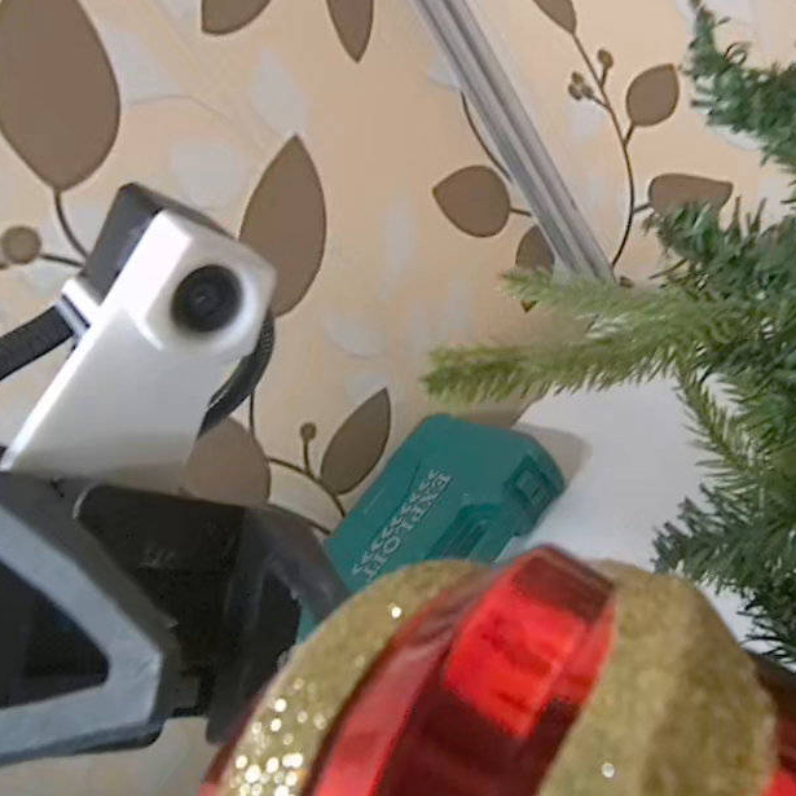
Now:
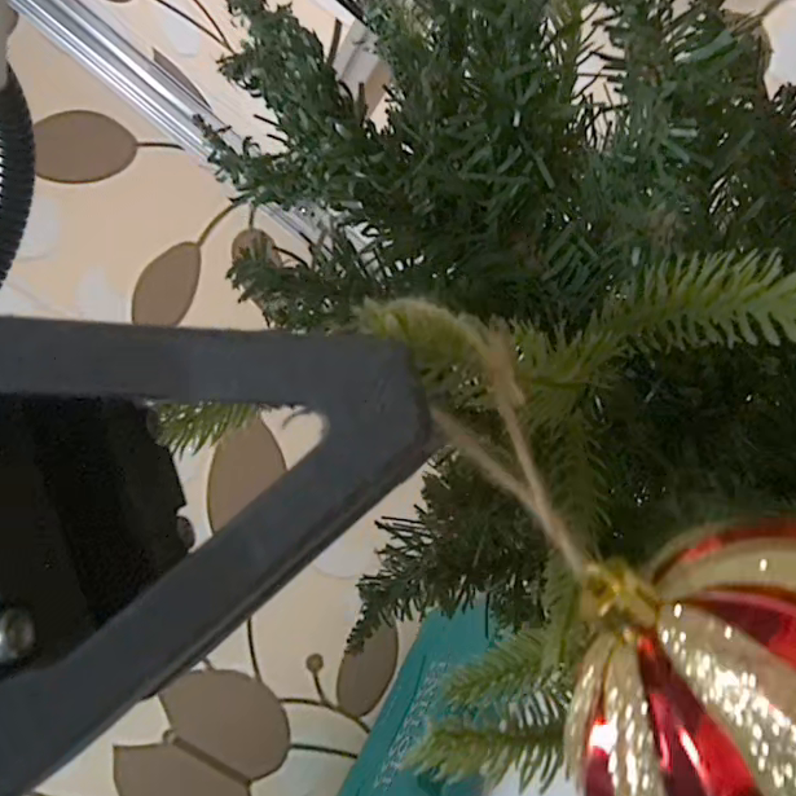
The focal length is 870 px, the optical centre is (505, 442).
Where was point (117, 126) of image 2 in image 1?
out of view
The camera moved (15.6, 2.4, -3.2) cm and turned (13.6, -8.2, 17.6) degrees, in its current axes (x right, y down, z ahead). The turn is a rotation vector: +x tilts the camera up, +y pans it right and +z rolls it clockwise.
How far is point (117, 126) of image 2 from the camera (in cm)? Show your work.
Match in image 1: out of view, so can't triangulate
Estimated depth ≈ 88.9 cm
